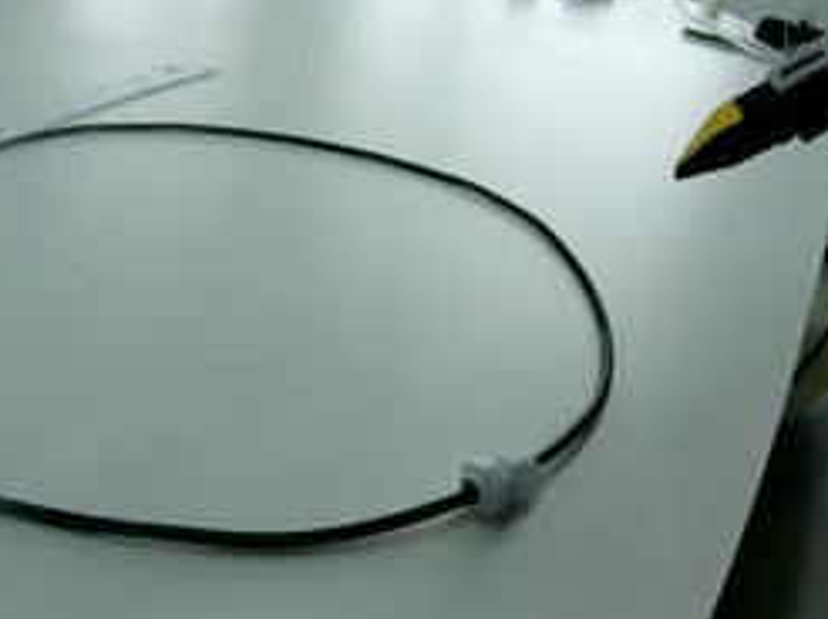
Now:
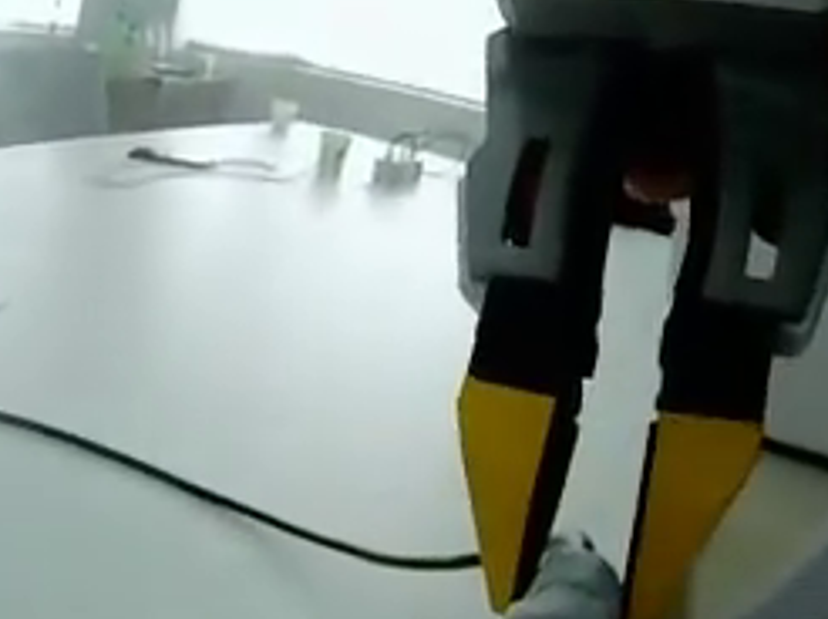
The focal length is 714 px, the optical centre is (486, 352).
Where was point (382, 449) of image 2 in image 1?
[573, 202]
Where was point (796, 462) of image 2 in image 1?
out of view
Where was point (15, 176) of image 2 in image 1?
out of view
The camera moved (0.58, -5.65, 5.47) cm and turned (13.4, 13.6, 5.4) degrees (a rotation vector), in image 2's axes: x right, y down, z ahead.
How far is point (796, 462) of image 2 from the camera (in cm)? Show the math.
Same point in image 1: out of view, so can't triangulate
Depth by eye ≈ 257.2 cm
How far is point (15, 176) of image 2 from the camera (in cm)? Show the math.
Same point in image 1: out of view, so can't triangulate
Depth by eye ≈ 93.0 cm
